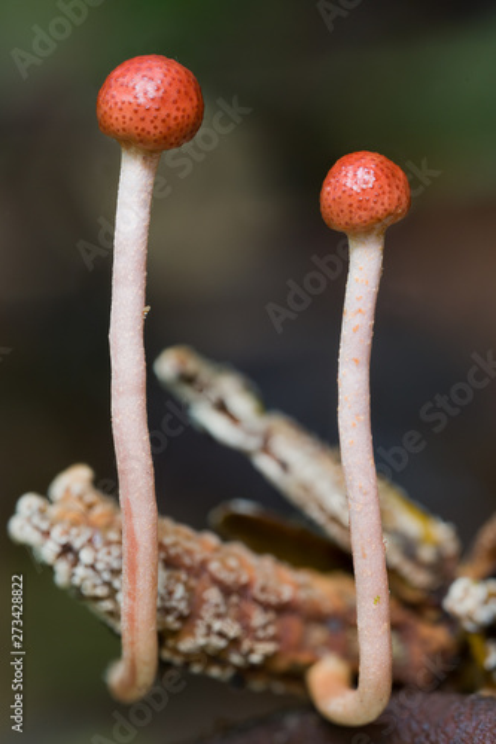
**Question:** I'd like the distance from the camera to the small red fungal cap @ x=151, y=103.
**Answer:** approximately 26 millimeters

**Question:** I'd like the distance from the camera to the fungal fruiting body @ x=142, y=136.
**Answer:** approximately 26 millimeters

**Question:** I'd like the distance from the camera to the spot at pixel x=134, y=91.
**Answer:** approximately 26 millimeters

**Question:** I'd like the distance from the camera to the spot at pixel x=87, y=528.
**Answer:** approximately 30 millimeters

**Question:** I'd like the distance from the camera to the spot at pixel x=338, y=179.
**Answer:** approximately 26 millimeters

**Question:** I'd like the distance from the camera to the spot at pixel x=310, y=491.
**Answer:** approximately 35 millimeters

